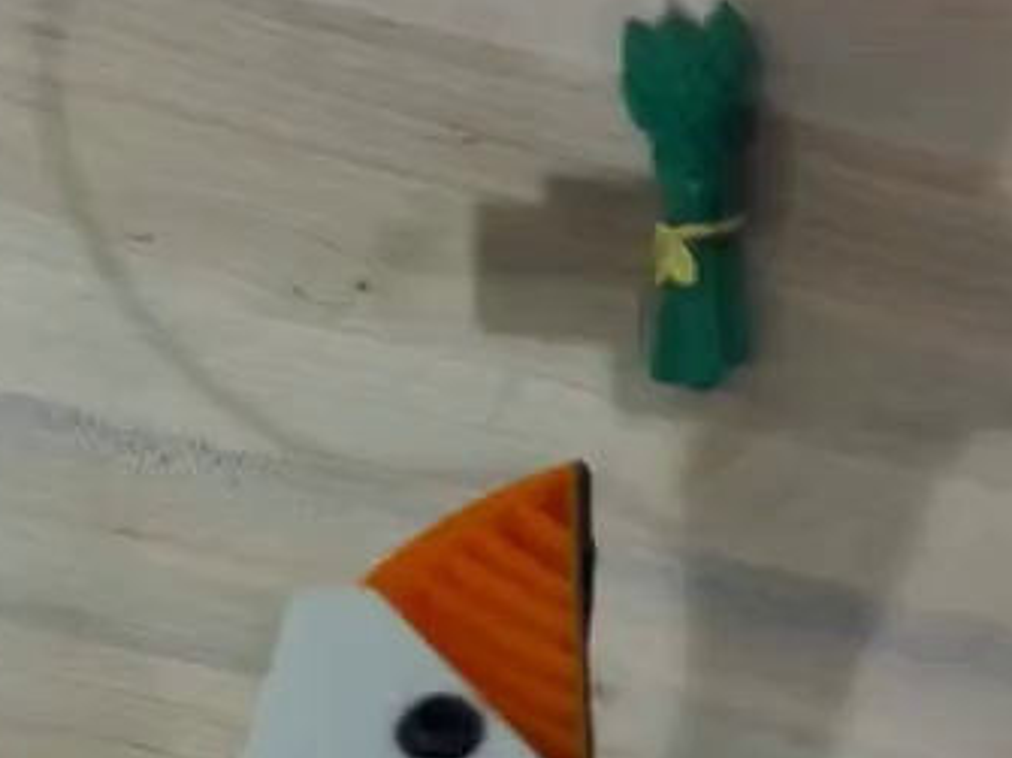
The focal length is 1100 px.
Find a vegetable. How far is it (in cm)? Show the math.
Pixel: (696, 197)
Edges: (690, 13), (690, 388)
Apparent span = 388 − 13 = 375 px
Physical span ≈ 10.0 cm
Depth = focal length × physical span / apparent span = 1100 × 10.0 / 375 = 29.3 cm
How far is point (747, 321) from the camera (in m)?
0.33
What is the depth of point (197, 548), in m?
0.38
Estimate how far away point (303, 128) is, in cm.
31.4
